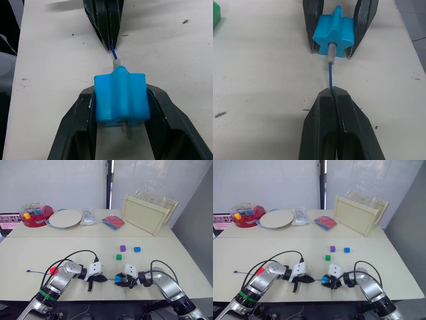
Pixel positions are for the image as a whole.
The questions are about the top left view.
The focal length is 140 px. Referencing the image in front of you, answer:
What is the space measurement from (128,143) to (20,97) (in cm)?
8.9

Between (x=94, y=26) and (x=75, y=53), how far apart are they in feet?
0.096

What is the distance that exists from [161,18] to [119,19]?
53 mm

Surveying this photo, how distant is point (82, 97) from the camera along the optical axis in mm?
73

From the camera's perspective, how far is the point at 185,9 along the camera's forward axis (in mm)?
142

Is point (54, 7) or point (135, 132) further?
point (54, 7)

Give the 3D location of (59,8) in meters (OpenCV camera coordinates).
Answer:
(-0.053, -0.081, 0.151)

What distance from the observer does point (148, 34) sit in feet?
0.418

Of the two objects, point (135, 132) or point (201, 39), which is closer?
point (135, 132)

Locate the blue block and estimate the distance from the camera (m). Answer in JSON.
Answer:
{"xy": [121, 98], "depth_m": 0.071}

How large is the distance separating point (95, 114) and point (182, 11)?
141 millimetres

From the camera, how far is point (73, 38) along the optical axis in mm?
130

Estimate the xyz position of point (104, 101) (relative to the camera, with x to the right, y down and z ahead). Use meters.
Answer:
(-0.001, 0.012, 0.077)

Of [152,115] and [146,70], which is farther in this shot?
[146,70]

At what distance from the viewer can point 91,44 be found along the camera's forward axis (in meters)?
0.126

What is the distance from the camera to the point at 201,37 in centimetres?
12.4

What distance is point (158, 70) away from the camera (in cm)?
11.0

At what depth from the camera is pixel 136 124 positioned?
8.8cm
